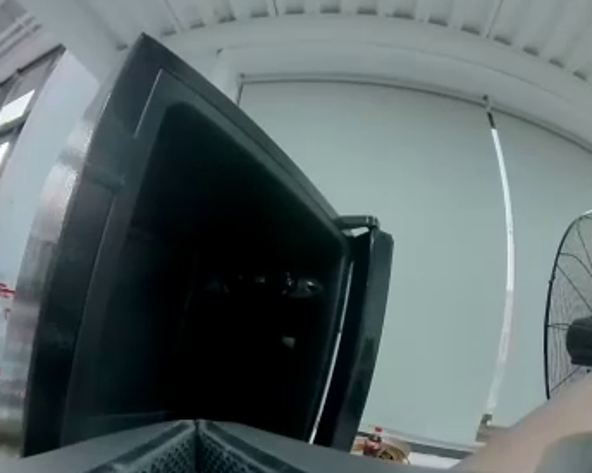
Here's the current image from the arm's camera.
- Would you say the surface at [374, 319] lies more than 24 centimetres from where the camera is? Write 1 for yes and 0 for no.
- 1
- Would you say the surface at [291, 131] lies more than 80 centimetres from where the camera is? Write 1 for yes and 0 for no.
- 1
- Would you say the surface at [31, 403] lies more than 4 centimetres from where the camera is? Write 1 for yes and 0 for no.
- 1
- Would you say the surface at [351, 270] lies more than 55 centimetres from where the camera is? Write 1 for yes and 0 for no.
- 0
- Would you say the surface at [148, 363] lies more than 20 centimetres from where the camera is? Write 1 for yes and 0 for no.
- 1
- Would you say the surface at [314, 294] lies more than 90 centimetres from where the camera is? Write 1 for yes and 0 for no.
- 0
